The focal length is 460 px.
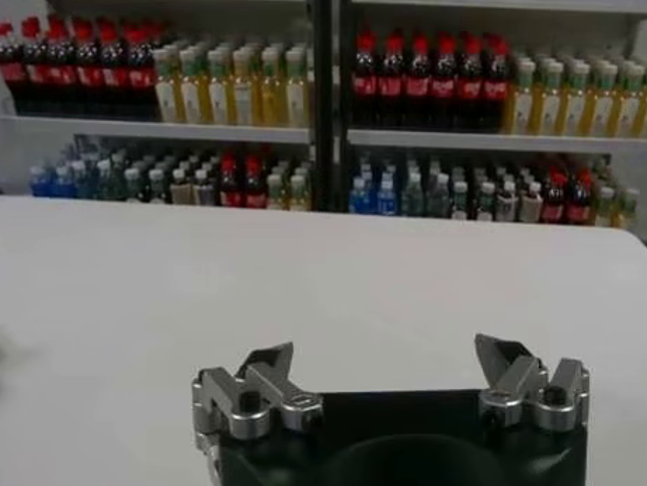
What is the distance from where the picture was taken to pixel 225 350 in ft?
1.361

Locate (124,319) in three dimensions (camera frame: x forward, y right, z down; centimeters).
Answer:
(45.9, -18.7, 7.3)

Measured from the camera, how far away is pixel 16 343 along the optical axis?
43.5 centimetres

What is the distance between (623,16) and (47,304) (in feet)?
5.656

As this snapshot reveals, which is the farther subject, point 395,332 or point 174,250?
point 174,250

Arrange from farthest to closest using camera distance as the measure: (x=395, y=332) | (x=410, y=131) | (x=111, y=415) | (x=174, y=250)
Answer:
1. (x=410, y=131)
2. (x=174, y=250)
3. (x=395, y=332)
4. (x=111, y=415)

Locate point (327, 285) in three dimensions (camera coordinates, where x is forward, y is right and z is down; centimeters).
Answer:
(49.8, 0.6, 4.6)

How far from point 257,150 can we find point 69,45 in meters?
0.565

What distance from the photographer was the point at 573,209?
1.313 m

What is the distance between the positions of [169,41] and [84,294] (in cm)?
115.6

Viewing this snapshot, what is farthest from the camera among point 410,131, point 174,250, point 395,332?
point 410,131

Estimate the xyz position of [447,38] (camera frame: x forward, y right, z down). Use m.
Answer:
(1.241, 0.339, -0.558)

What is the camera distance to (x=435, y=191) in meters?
1.349

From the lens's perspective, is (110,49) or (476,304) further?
(110,49)

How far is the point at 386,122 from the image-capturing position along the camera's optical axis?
1304 millimetres

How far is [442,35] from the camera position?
1258 millimetres

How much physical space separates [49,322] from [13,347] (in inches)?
1.44

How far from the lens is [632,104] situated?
118.3 cm

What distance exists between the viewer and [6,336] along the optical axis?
443 millimetres

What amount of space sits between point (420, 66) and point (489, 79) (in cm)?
19.0

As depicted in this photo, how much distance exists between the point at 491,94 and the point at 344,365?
3.523ft

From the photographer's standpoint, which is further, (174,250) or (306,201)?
(306,201)

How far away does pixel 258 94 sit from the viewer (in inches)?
52.26
